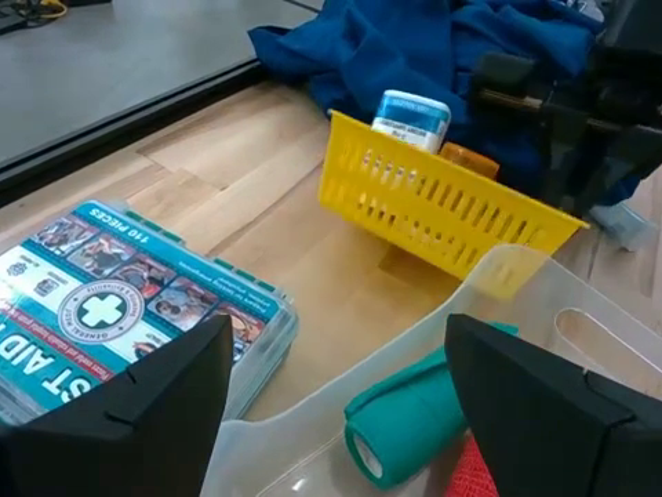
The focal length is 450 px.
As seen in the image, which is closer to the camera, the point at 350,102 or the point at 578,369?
the point at 578,369

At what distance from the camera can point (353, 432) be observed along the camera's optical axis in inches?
7.89

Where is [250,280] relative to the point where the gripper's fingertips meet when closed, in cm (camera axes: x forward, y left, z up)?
(11.0, 4.3, 0.4)

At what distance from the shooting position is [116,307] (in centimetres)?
19.3

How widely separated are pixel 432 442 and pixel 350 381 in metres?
0.045

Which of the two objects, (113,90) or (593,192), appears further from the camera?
(113,90)

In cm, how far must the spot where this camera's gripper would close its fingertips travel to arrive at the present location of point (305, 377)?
14.2

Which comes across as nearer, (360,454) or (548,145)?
(360,454)

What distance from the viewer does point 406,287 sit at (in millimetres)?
300

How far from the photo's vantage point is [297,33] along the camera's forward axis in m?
0.447

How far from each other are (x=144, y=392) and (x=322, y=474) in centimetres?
16.6

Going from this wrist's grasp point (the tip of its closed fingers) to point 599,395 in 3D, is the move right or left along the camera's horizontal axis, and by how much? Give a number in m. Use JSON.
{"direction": "right", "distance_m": 0.037}

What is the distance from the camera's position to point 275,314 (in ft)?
0.682

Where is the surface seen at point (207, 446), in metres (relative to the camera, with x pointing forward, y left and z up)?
(0.085, 0.024, -0.038)

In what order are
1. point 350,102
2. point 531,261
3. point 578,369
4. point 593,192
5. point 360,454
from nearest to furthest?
point 578,369 < point 360,454 < point 531,261 < point 593,192 < point 350,102

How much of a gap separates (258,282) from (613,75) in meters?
0.260

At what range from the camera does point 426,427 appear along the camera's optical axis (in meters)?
0.204

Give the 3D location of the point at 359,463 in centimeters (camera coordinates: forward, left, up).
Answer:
(20.1, -1.2, -9.7)

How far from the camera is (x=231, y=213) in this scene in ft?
1.052

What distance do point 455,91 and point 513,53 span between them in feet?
0.209

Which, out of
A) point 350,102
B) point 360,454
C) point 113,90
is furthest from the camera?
point 113,90

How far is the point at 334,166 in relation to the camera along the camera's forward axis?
0.917 feet

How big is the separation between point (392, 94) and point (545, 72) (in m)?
0.186

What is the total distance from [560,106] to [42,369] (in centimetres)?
32.5

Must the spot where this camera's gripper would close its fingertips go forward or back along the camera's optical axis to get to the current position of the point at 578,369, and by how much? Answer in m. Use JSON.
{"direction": "back", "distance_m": 0.033}

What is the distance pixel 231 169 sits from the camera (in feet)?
1.175

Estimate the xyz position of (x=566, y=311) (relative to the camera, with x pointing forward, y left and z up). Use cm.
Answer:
(31.2, -15.9, -4.3)
